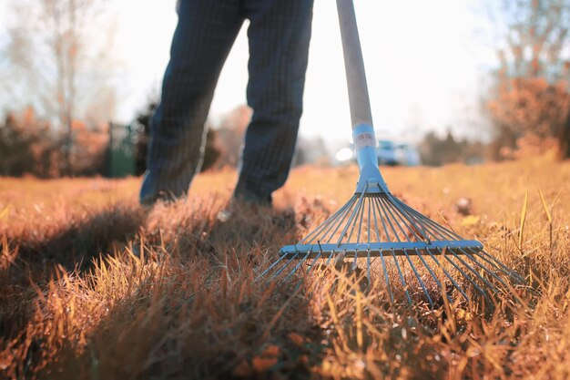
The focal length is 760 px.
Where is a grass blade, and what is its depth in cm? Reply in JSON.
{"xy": [523, 219], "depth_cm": 132.5}
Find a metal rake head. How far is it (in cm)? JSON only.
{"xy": [396, 251], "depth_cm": 121.5}
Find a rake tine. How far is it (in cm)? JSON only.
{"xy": [431, 222], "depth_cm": 126.8}
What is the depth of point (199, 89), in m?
1.912
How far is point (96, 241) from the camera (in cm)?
159.8
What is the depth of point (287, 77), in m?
1.831
